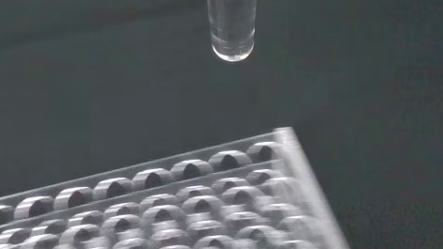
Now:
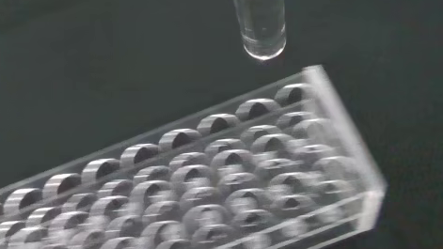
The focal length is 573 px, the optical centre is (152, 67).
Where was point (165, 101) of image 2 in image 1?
[146, 140]
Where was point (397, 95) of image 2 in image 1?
[366, 166]
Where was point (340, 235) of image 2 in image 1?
out of view
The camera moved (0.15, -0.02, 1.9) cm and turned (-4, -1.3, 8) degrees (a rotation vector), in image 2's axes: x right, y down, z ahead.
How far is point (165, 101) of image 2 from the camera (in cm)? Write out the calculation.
In image 1: (146, 140)
Lens distortion: small
Corrected for the turn = (146, 140) rotated by (4, 1.3, -8) degrees = (166, 99)
Parallax in y = 99 - 101 = -2 px, too small to triangulate
Depth ≈ 43.6 cm
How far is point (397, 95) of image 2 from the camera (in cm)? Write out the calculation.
In image 1: (366, 166)
Lens distortion: small
Corrected for the turn = (366, 166) rotated by (4, 1.3, -8) degrees = (388, 94)
Parallax in x = 388 - 397 = -9 px, too small to triangulate
Depth ≈ 39.7 cm
